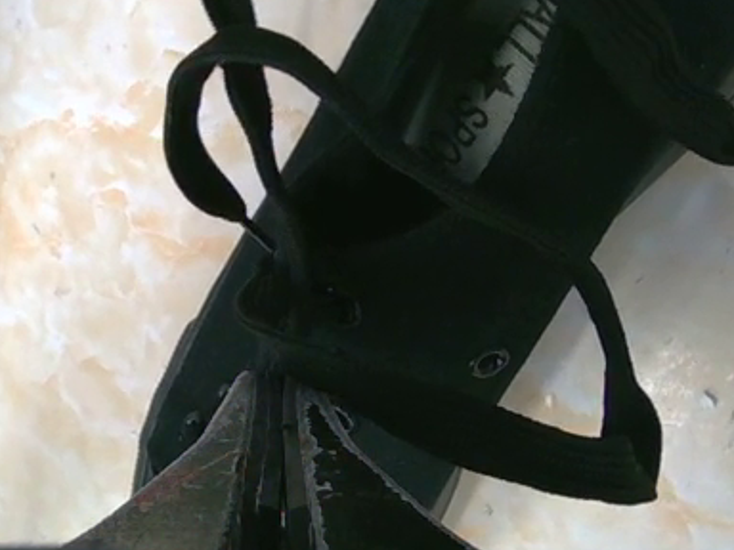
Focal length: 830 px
Between the spot at pixel 417,146 and the spot at pixel 585,188, what's the distance?
A. 0.02 metres
B. 0.03 metres
-> B. 0.03 metres
Between the spot at pixel 727,233 and the spot at pixel 14,153, what's the distance?
A. 0.12 metres
B. 0.26 metres
-> B. 0.26 metres
Between the spot at pixel 685,237 and the spot at pixel 16,69, what's the distance?
A. 0.24 metres
B. 0.45 metres
-> A. 0.24 metres
Depth estimate for the spot at pixel 16,69, please.
A. 0.06 metres
B. 0.30 metres
C. 0.14 metres
-> B. 0.30 metres
